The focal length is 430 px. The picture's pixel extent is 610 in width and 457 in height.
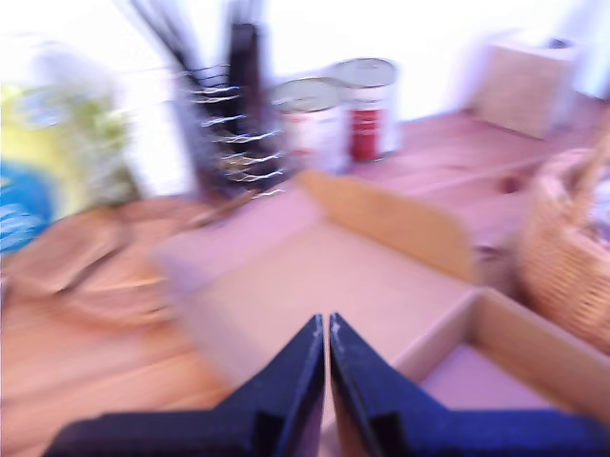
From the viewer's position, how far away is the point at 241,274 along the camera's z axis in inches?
17.25

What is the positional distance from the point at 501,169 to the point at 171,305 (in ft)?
1.544

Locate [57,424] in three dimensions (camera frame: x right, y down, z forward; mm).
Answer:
(-214, 160, 364)

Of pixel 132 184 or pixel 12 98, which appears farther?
pixel 132 184

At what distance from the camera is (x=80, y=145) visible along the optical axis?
0.458 metres

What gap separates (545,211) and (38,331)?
489 mm

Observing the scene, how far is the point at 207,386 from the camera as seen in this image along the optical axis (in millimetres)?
379

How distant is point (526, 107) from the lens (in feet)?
2.095

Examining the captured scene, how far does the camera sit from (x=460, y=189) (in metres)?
0.574

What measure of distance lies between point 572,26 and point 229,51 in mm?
608

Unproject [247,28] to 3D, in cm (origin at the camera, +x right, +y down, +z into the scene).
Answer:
(-6.8, -21.9, 46.1)

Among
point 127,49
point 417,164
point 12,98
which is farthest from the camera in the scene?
point 417,164

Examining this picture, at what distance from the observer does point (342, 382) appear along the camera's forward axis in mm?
100

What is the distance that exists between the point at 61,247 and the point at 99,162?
3.96 inches

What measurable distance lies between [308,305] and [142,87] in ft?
1.077

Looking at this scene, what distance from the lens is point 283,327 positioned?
1.234 ft

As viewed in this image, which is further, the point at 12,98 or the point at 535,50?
the point at 535,50

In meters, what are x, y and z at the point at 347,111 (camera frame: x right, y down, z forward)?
(0.048, -0.163, 0.578)

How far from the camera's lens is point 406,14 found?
613 millimetres

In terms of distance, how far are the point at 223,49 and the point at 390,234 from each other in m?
0.271

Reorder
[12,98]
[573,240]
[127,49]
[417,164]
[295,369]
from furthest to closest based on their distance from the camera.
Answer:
1. [417,164]
2. [127,49]
3. [12,98]
4. [573,240]
5. [295,369]

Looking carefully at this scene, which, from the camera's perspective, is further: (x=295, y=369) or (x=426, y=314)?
(x=426, y=314)

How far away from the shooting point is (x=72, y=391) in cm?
38.6
